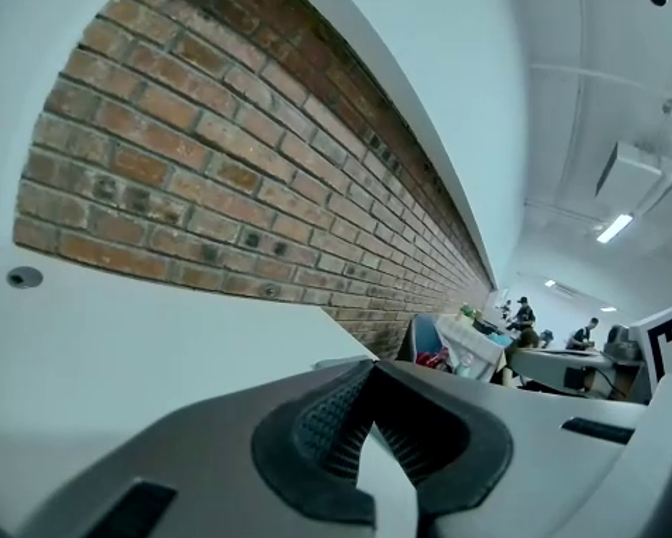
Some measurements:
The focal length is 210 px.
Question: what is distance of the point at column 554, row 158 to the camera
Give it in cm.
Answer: 171.2 centimeters or so.

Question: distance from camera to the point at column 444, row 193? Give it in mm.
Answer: 1005 millimeters.

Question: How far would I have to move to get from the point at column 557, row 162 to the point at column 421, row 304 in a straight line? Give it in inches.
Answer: It's about 114.0 inches.

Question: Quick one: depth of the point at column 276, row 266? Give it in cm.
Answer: Roughly 57.8 centimeters from the viewpoint.

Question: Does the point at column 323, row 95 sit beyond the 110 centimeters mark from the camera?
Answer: No

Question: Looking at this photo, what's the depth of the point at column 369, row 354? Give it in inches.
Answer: It's about 21.3 inches away.

